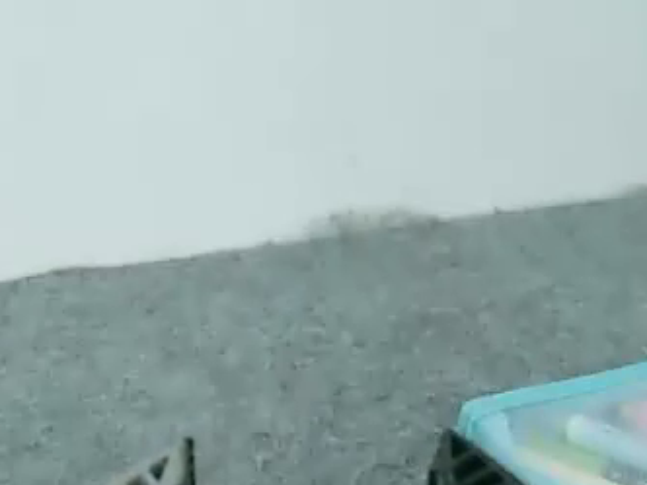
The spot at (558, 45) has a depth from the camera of 40.8 centimetres.
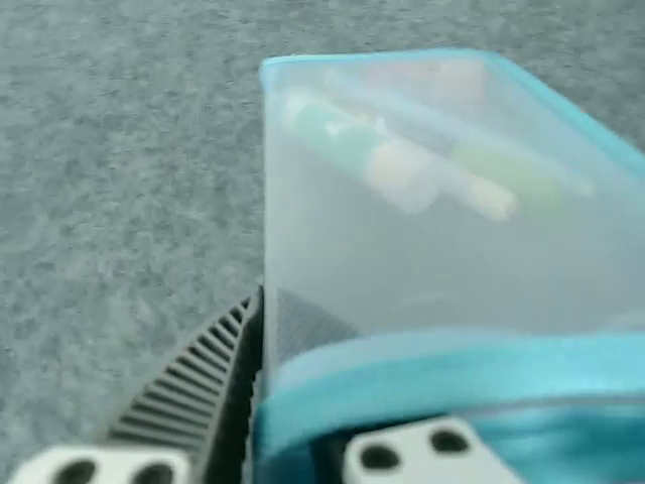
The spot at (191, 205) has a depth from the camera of 21.4 centimetres.
